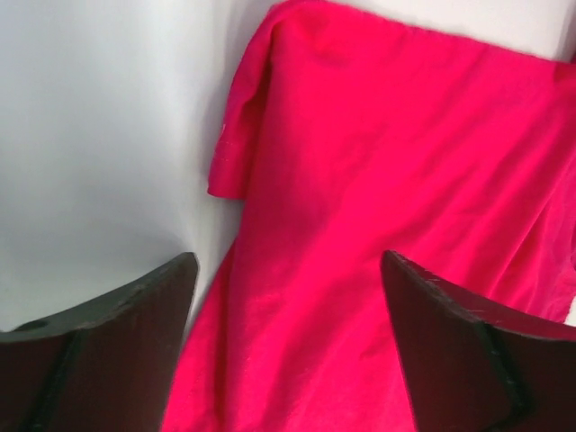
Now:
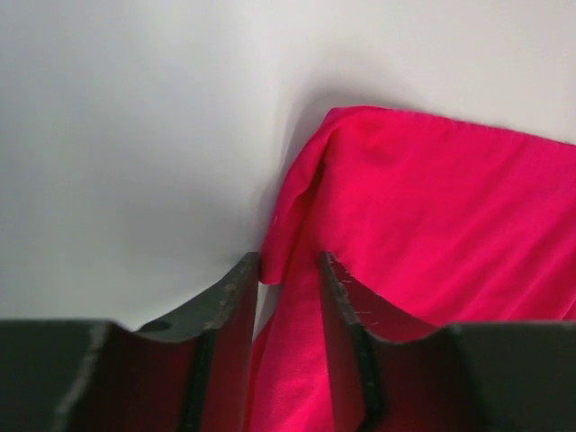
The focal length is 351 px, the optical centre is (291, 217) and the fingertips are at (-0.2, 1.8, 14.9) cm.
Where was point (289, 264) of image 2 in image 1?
[246, 179]
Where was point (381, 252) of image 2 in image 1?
[342, 165]
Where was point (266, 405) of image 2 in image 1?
[240, 322]
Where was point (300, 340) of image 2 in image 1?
[267, 255]
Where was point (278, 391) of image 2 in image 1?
[250, 308]
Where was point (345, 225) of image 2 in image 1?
[300, 133]
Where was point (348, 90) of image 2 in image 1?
out of view
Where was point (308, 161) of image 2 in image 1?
[252, 62]
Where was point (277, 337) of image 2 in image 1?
[244, 254]
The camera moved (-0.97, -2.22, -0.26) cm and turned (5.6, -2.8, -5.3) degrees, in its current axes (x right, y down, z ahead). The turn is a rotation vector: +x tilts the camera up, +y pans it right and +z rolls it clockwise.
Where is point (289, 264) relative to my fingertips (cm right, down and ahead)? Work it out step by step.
In image 1: (246, 179)
Lens distortion: small
Without the rotation = (246, 179) rotated by (-5.6, 2.8, 5.3) degrees = (266, 210)
Disparity in y = 210 - 264 = -54 px
Pixels from centre = 210 - 217 = -7 px
Depth = (focal length * move down - pixels from centre * move ahead) / disparity = (351 * (-2.22) - (-7) * (-0.26)) / (-54) = (-779.22 - 1.82) / (-54) = -781.04 / (-54) = 14.5 cm
Right of the camera = (x - centre x) * depth / focal length = (289 - 291) * 14.5 / 351 = -0.1 cm
Down from the camera = (y - centre y) * depth / focal length = (264 - 217) * 14.5 / 351 = 1.9 cm
From the fingertips = (right, down, depth) - fingertips = (-0.1, 1.9, 14.5) - (-0.2, 1.8, 14.9) = (0.1, 0.1, -0.4) cm
Would the fingertips close on that exact spot? yes
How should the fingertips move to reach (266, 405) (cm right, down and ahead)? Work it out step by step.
In image 1: (240, 322)
Lens distortion: small
Without the rotation = (240, 322) rotated by (-5.6, 2.8, 5.3) degrees = (245, 355)
Disparity in y = 355 - 405 = -50 px
Pixels from centre = 355 - 217 = 138 px
Depth = (focal length * move down - pixels from centre * move ahead) / disparity = (351 * (-2.22) - 138 * (-0.26)) / (-50) = (-779.22 - (-35.88)) / (-50) = -743.34 / (-50) = 14.9 cm
Right of the camera = (x - centre x) * depth / focal length = (266 - 291) * 14.9 / 351 = -1.1 cm
Down from the camera = (y - centre y) * depth / focal length = (405 - 217) * 14.9 / 351 = 8.0 cm
From the fingertips = (right, down, depth) - fingertips = (-1.1, 8.0, 14.9) - (-0.2, 1.8, 14.9) = (-0.9, 6.2, 0.0) cm
Would the fingertips close on that exact spot? no
